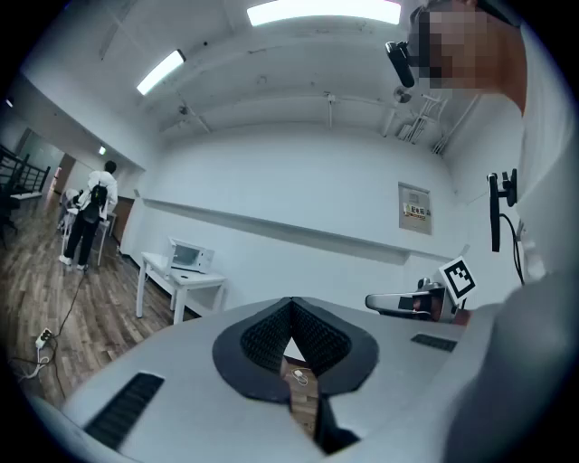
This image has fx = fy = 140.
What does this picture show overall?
It is a wide fisheye view past a gripper's jaws into a white-walled room with a wooden floor, a microwave on a small table, a person standing at the left and another person close by at the right.
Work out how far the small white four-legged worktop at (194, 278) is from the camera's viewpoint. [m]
0.95 meters.
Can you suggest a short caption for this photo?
Fisheye gripper view of a white-walled room
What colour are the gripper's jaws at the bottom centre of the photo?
The gripper's jaws are black.
